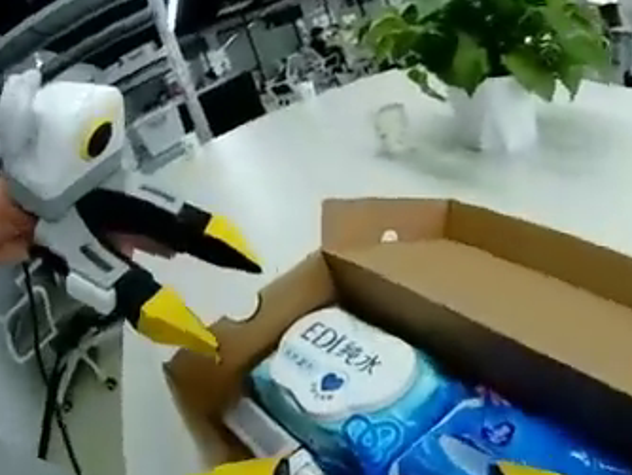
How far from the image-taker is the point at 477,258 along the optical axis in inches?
12.84

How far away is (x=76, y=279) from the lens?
189 millimetres

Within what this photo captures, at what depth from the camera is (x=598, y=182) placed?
42.3cm

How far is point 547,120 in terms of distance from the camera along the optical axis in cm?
65.8

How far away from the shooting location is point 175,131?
2.05 meters

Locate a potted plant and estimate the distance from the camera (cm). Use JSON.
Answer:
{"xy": [492, 38], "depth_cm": 45.9}

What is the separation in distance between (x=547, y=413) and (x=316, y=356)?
0.15 metres

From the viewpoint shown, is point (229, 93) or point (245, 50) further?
point (245, 50)

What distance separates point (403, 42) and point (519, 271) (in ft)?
1.34

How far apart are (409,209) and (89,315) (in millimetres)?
2155

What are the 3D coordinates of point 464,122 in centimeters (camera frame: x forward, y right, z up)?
(60.2, 23.4, 19.3)

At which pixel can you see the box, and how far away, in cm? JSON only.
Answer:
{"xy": [576, 315], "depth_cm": 21.7}

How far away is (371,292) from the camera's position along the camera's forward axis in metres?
0.28

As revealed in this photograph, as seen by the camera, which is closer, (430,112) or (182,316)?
(182,316)

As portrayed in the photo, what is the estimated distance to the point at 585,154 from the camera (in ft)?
1.63

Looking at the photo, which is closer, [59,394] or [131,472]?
[131,472]

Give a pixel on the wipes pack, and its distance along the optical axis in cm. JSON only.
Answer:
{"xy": [339, 369], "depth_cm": 23.4}

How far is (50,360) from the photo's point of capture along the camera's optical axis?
1735mm

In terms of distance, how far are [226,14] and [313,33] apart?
1439 mm

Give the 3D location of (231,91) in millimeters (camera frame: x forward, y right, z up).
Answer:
(2552, -593, 983)
